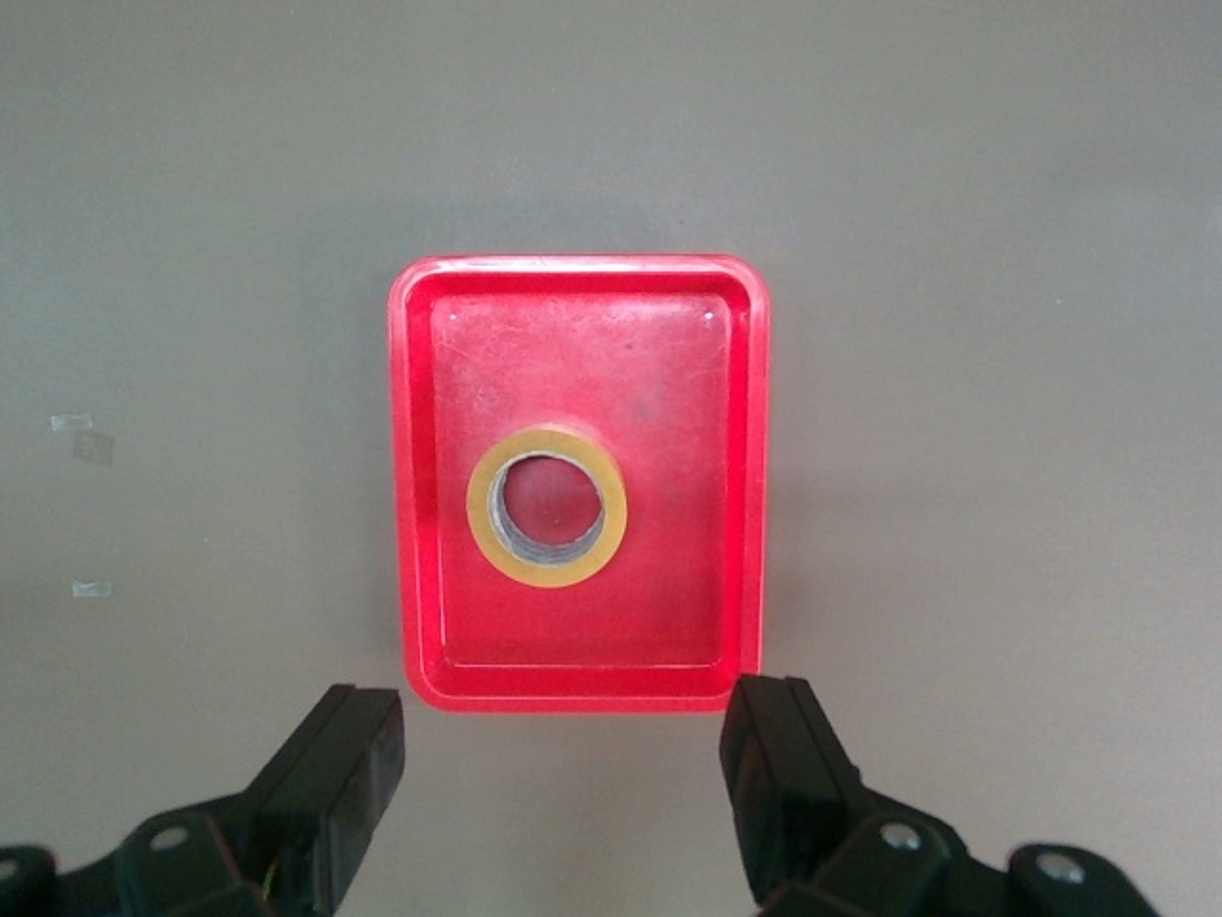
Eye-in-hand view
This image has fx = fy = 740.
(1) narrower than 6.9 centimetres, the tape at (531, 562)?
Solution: No.
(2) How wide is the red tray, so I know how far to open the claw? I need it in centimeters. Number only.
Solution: 26.5
